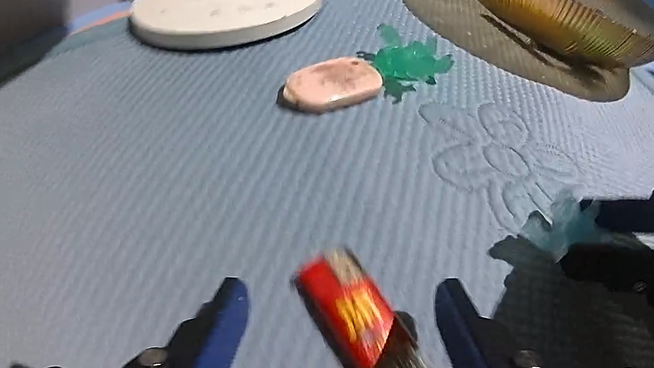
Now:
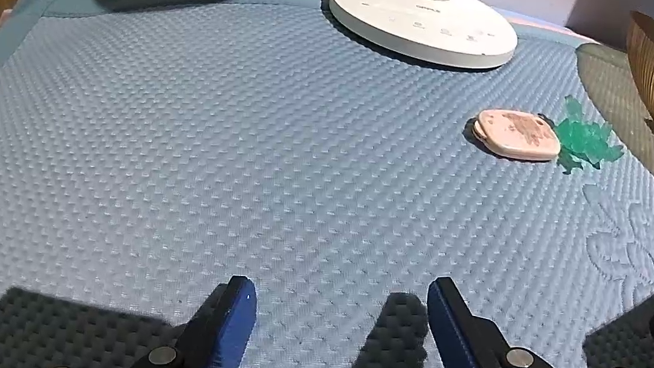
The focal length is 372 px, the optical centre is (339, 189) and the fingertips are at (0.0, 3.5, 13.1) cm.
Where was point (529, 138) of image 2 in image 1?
[343, 84]
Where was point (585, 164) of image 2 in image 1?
[417, 84]
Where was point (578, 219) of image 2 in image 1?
[419, 143]
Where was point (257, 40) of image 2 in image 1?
[78, 85]
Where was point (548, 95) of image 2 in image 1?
[366, 29]
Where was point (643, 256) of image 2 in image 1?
[505, 153]
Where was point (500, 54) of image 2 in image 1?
[304, 9]
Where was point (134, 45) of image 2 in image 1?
out of view
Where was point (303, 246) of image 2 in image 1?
[152, 272]
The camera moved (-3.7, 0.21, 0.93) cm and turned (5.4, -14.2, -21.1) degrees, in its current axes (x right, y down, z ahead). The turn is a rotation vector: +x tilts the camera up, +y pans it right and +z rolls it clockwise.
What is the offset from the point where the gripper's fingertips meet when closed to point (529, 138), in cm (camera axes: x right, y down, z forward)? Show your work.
Same point in image 1: (343, 84)
Lens distortion: too large to triangulate
Estimated depth: about 18.4 cm
Right of the camera: about 10.5 cm
Down from the camera: about -2.8 cm
From the fingertips = (right, down, depth) - fingertips = (10.5, -2.8, 18.4) - (0.0, 3.5, 13.1) = (10.5, -6.3, 5.3) cm
Between the fingers? no
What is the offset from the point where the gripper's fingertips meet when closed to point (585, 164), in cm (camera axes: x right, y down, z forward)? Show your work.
Same point in image 1: (417, 84)
Lens distortion: too large to triangulate
Estimated depth: about 19.7 cm
Right of the camera: about 15.5 cm
Down from the camera: about -1.6 cm
From the fingertips = (right, down, depth) - fingertips = (15.5, -1.6, 19.7) - (0.0, 3.5, 13.1) = (15.5, -5.1, 6.6) cm
Between the fingers? no
